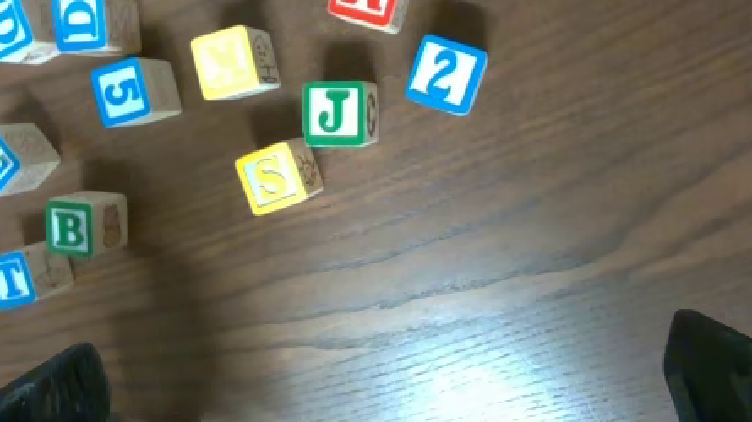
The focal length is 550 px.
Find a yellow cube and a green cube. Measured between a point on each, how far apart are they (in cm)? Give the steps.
Yellow cube: at (277, 169), depth ≈ 26.5 cm
Green cube: at (342, 124), depth ≈ 25.5 cm
Difference across the image ≈ 3.8 cm
Depth difference = 26.5 - 25.5 = 1.0 cm
Straight-line distance = sqrt(difference across the image^2 + depth difference^2) = sqrt(3.8^2 + 1.0^2) = 3.9 cm
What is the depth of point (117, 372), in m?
0.34
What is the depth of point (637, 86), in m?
0.25
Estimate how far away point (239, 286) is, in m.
0.31
